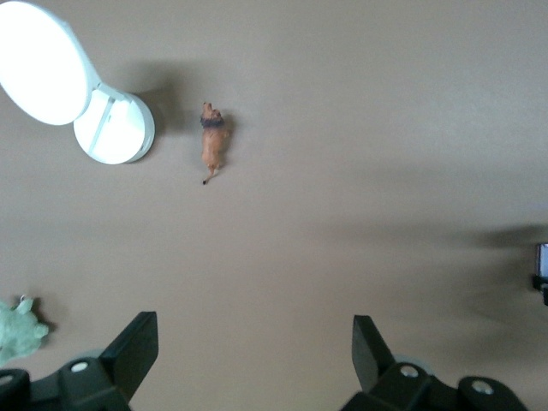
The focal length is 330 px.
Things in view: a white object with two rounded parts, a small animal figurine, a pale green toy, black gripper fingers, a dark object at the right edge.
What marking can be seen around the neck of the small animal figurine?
It has a dark band around its neck.
Less than 20 cm from the camera: is that where the surface at (16, 32) is? Yes or no?
No
Which one is more distant from the lens: the green plush toy at (17, 330) or the point at (212, 141)? Answer in a sentence.
The farther one is the green plush toy.
Measure the straight-line distance from the point at (212, 141) to the surface at (255, 23). Answer in centimetres. Answer in a sentence.
I get 19.6 cm.
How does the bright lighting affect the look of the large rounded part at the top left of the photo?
It looks overexposed, with its surface washed out to plain white.
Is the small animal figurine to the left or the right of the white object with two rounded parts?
Right
